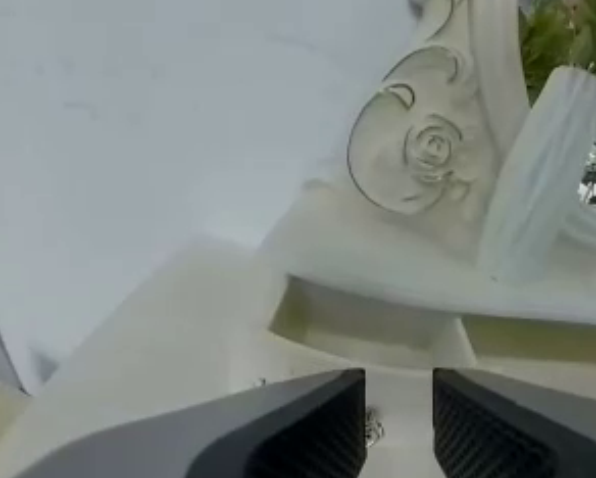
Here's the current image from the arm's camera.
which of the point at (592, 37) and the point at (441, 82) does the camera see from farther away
the point at (441, 82)
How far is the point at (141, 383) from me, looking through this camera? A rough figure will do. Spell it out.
twenty-five centimetres
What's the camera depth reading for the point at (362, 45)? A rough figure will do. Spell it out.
twenty-nine centimetres
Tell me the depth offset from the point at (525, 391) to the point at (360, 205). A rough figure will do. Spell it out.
twenty-six centimetres
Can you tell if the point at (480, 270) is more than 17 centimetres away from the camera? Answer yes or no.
yes
